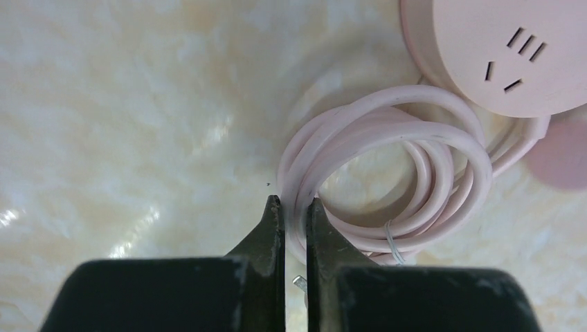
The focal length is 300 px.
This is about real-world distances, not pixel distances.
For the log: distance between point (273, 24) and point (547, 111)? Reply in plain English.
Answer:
That's roughly 5.1 in.
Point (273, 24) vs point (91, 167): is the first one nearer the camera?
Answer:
Yep
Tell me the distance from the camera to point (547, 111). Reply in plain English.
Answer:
The depth is 5.2 in.
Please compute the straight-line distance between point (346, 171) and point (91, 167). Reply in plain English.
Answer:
approx 5.4 in
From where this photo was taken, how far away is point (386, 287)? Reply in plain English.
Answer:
Roughly 1.2 in.
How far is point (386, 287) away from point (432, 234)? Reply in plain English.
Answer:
About 6.2 in apart.
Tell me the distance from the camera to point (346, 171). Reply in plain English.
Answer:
That's 6.7 in.
